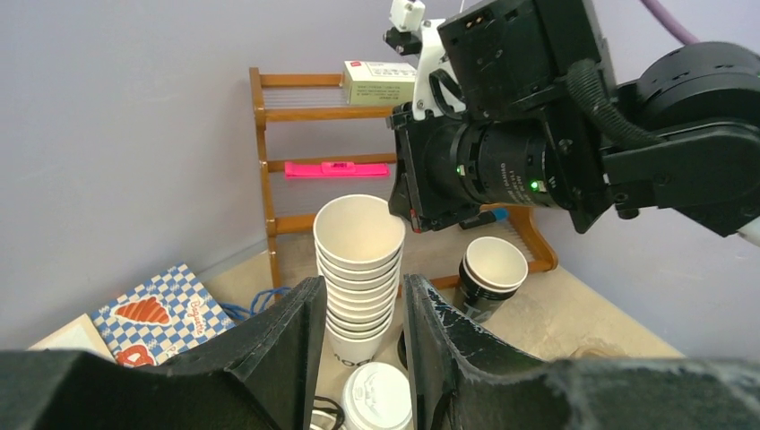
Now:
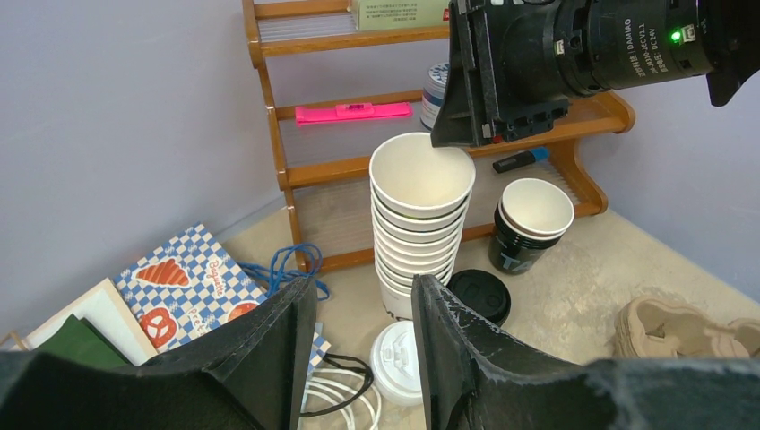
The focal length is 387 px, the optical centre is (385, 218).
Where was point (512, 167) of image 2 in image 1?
[475, 225]
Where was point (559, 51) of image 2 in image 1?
moved
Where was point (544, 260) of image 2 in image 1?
[502, 310]
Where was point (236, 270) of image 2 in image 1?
[217, 310]
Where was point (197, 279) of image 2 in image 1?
[178, 318]
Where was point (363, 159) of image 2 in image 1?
hidden
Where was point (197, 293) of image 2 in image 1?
[177, 331]
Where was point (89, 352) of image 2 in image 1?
hidden
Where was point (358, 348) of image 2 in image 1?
[330, 389]
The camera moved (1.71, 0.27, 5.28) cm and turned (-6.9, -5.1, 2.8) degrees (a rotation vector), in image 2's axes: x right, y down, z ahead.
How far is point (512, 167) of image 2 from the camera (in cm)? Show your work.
In image 1: (475, 225)
Lens distortion: small
With the camera's turn undone = (475, 225) rotated by (6.9, 5.1, -2.8) degrees = (512, 172)
Disparity in y = 172 - 167 = 5 px, too small to triangulate
Depth ≈ 67.4 cm
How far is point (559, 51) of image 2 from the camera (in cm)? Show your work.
In image 1: it moved, so can't triangulate
Depth ≈ 20.8 cm
